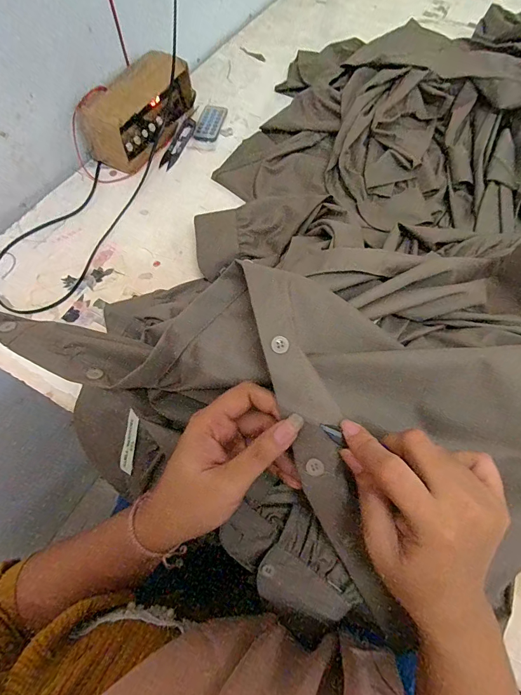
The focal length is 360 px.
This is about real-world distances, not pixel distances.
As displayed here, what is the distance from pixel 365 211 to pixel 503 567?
0.413 m

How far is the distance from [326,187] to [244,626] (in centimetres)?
49.8

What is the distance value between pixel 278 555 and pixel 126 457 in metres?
0.173

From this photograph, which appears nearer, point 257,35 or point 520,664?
point 520,664

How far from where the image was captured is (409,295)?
0.994ft

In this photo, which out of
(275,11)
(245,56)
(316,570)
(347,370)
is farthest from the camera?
(275,11)

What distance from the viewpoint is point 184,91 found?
0.568 metres

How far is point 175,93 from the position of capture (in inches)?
22.21

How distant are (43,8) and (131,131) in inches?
5.83

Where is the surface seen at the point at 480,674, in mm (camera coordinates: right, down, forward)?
(130, 192, 214)

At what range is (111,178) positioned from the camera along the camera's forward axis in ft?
1.784

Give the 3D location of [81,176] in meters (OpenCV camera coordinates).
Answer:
(-0.268, -0.256, 0.545)

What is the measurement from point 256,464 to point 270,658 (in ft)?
0.440

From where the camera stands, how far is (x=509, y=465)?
0.956 feet

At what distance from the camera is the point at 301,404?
0.785ft

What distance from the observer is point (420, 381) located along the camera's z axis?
10.84 inches

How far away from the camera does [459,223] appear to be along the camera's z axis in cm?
48.5

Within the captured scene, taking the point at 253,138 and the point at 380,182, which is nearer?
the point at 380,182

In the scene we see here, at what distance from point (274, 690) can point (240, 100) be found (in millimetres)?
756

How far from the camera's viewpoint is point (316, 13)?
763 mm

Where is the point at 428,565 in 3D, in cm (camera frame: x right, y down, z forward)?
(9.2, 11.9, 19.9)

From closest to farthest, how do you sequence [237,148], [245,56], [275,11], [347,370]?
[347,370], [237,148], [245,56], [275,11]

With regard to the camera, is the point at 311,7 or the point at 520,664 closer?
the point at 520,664
